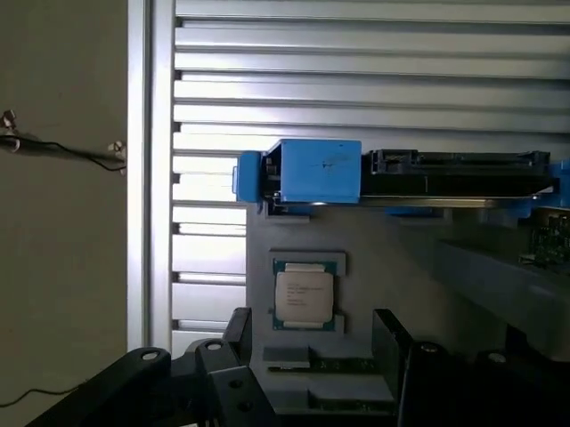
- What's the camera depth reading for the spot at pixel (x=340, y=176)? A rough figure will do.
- about 109 millimetres
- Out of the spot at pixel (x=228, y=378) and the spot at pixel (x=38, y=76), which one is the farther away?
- the spot at pixel (x=38, y=76)
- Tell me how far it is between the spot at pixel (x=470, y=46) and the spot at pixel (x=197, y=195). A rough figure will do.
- about 234 millimetres
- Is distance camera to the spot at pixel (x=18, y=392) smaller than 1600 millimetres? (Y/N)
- Y
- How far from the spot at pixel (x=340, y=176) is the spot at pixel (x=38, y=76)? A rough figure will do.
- about 1295 millimetres
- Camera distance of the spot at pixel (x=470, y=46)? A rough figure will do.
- about 258 millimetres
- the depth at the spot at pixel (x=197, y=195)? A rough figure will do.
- about 272 millimetres
